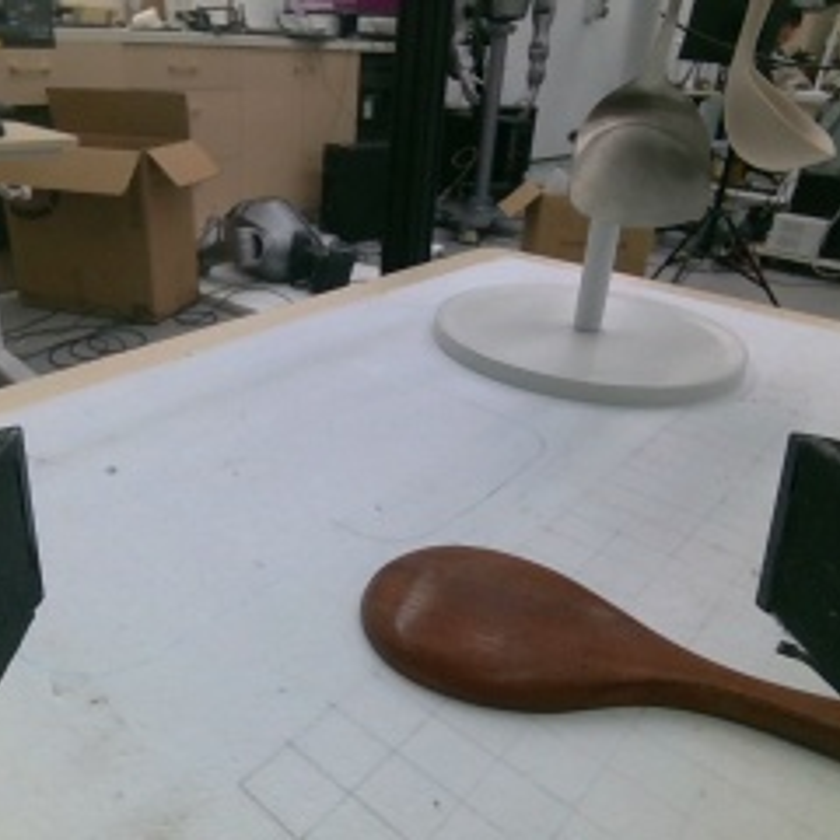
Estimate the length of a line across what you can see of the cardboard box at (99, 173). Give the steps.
Physical span ≈ 68.0 cm
Edge pixels: (94, 311), (102, 91)
Apparent span = √((102 − 94)² + (311 − 91)²) = 220 px
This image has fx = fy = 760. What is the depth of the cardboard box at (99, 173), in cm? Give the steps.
Distance from the camera = focal length × physical span ÷ apparent span = 760 × 68.0 ÷ 220 = 234.9 cm
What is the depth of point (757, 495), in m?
0.359
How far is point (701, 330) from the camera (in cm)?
53.3
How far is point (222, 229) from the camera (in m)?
2.738
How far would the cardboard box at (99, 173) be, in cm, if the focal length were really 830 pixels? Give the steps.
Distance from the camera = focal length × physical span ÷ apparent span = 830 × 68.0 ÷ 220 = 256.5 cm
